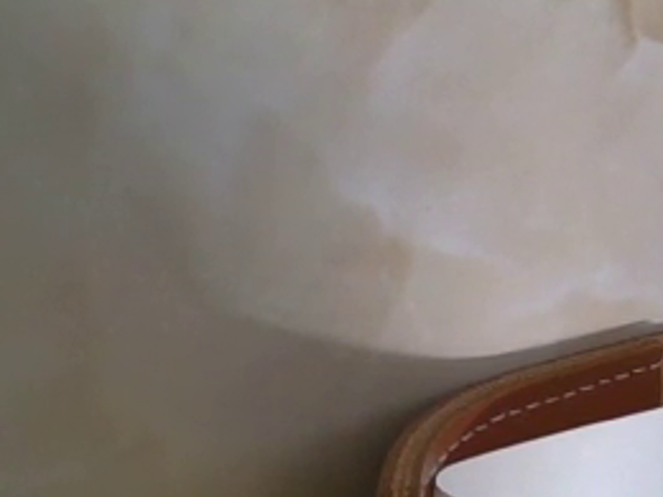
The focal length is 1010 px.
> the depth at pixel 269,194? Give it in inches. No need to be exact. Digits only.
3
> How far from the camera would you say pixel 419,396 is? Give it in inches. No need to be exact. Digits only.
4
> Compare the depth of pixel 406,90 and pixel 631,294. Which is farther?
pixel 631,294
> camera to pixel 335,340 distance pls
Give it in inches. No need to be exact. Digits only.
4
